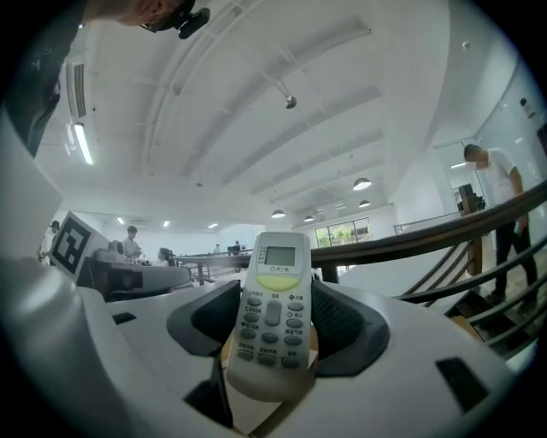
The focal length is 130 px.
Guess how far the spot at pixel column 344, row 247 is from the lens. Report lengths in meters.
Depth: 0.448 meters.
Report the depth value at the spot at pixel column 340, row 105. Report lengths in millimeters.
The camera is 2185 millimeters from the spot at pixel column 340, row 105.
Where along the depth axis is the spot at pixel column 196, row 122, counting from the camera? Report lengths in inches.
Somewhere near 84.2 inches.
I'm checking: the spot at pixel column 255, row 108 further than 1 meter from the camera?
Yes
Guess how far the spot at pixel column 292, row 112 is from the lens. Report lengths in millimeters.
Roughly 2405 millimeters from the viewpoint.
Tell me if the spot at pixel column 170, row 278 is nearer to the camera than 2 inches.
No
